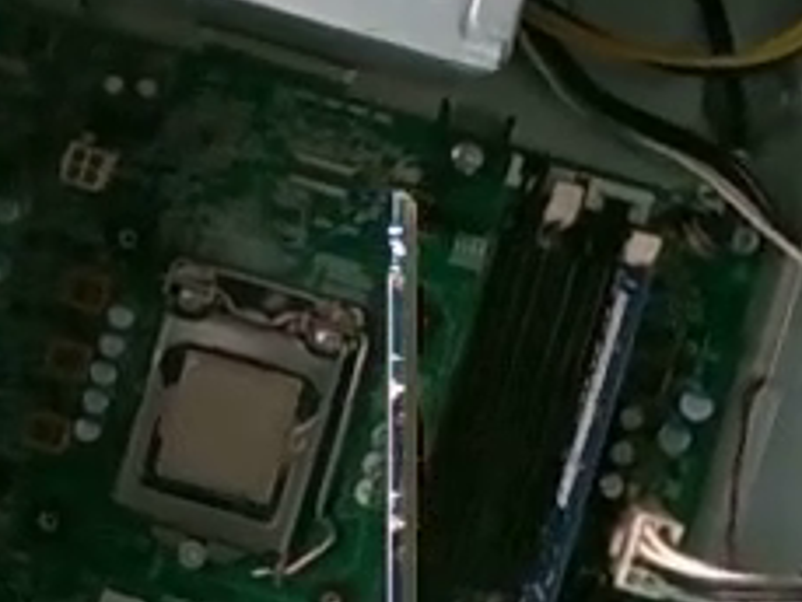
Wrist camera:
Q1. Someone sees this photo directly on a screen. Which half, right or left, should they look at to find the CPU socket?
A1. left

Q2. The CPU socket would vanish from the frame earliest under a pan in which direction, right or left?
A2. right

